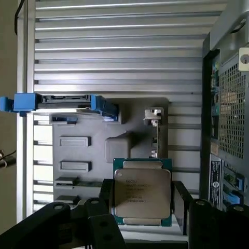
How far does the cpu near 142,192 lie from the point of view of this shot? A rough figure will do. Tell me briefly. 14 cm or so.
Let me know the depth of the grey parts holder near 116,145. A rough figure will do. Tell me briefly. The camera is 23 cm from the grey parts holder near 116,145.
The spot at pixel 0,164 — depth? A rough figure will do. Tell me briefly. Roughly 57 cm from the viewpoint.
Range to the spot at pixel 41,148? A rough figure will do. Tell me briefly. About 40 cm from the camera.
